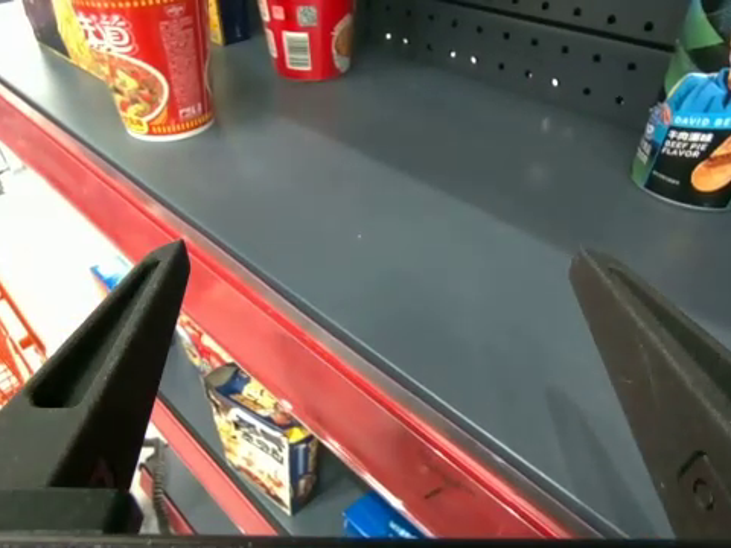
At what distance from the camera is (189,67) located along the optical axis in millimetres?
283

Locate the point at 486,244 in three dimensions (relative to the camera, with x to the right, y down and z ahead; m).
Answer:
(0.056, -0.014, 0.232)

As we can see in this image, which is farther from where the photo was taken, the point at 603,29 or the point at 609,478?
the point at 603,29

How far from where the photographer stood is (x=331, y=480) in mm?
479

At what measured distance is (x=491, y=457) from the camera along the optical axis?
15.8cm

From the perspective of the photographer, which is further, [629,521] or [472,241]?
[472,241]

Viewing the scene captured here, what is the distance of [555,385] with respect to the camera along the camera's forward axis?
178 mm

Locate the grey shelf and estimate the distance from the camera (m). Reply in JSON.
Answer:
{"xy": [442, 198], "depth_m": 0.260}

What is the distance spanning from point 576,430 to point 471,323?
5.3cm

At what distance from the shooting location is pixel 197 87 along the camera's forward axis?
295 millimetres

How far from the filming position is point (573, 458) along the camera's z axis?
159mm

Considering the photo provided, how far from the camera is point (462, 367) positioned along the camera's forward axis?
0.183 meters

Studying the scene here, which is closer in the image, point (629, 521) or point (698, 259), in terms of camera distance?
point (629, 521)

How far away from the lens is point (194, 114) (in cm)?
30.4

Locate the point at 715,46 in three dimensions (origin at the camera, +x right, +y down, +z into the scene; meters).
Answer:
(0.155, -0.101, 0.224)

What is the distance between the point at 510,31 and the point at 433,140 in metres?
0.125

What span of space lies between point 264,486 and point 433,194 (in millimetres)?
335

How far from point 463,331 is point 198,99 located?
8.61 inches
